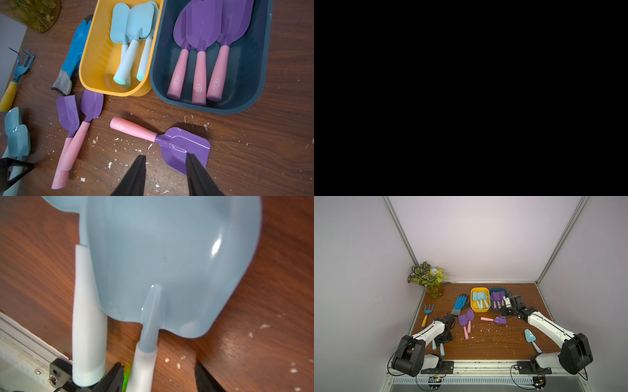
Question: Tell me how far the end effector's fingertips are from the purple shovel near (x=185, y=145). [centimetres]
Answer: approx. 12.2 centimetres

